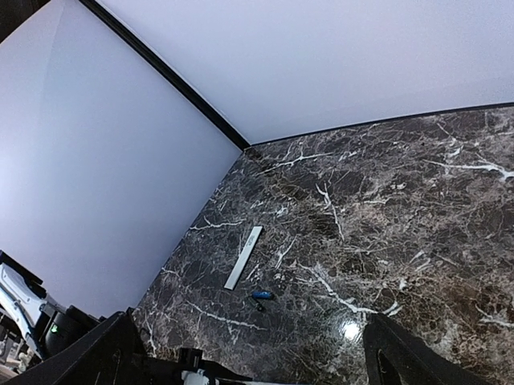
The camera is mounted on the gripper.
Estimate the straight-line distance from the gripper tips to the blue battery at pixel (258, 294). 39 centimetres.
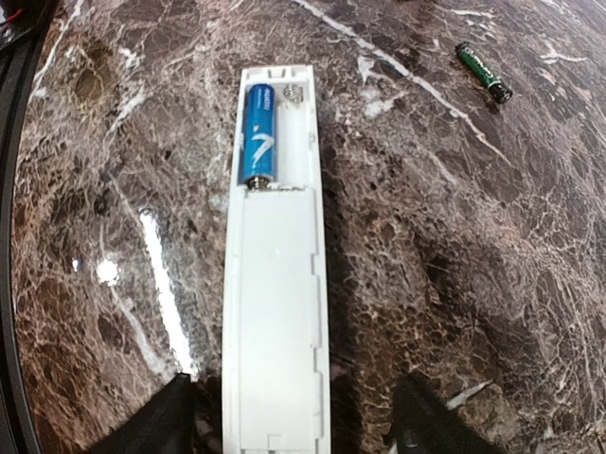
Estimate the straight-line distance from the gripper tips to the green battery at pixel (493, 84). 17 centimetres.
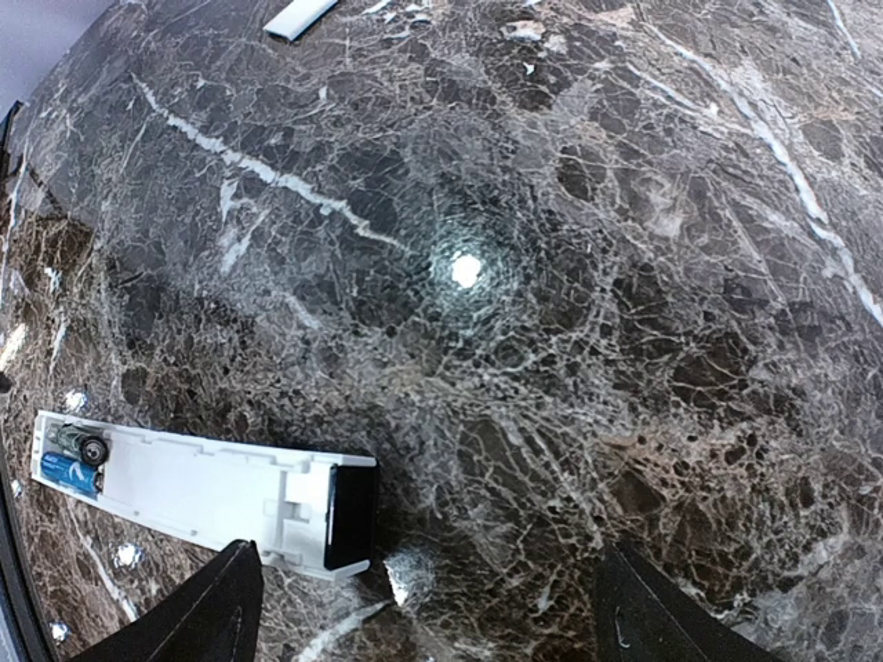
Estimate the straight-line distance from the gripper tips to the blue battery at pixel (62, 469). 14 centimetres.
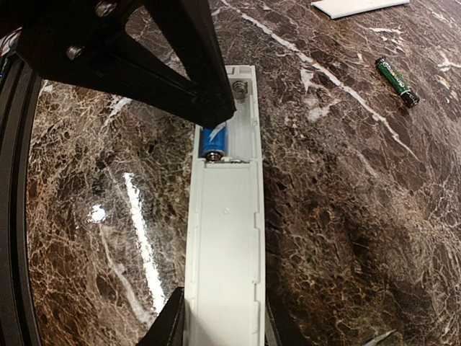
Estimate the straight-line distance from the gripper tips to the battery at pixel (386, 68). 17 centimetres.
